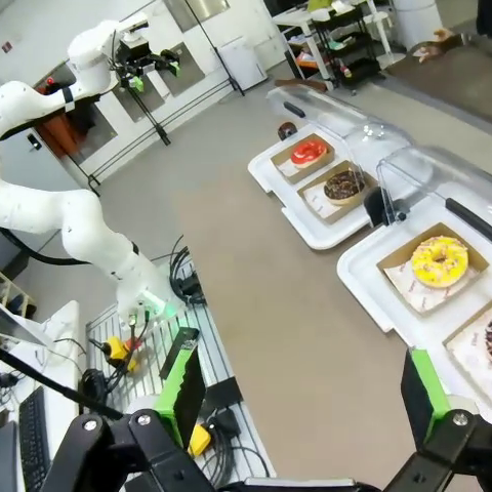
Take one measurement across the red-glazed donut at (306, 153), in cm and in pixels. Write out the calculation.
Physical size ≈ 9.4 cm
Opposite edges: (291, 159), (325, 144)
Size in the image = sqrt((325 - 291)^2 + (159 - 144)^2) = 37 px
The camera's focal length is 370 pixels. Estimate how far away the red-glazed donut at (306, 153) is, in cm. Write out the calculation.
Distance from the camera = focal length * physical size / size in the image = 370 * 9.4 / 37 = 94.0 cm
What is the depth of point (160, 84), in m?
3.700
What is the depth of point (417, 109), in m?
2.465
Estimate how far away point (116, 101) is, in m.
3.595
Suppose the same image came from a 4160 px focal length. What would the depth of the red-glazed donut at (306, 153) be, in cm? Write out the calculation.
Distance from the camera = focal length * physical size / size in the image = 4160 * 9.4 / 37 = 1056.9 cm
